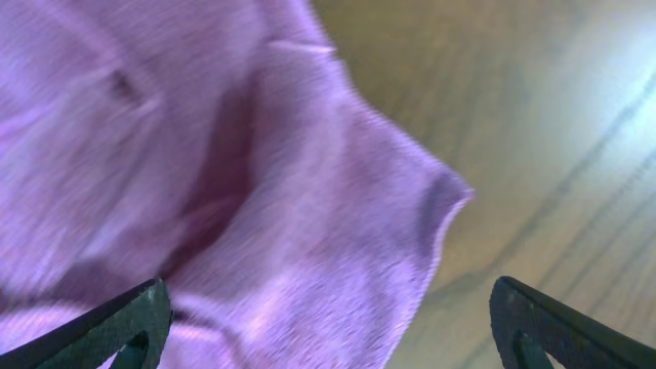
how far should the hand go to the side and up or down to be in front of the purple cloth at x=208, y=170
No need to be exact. left 2 inches / up 0 inches
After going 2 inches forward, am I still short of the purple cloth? yes
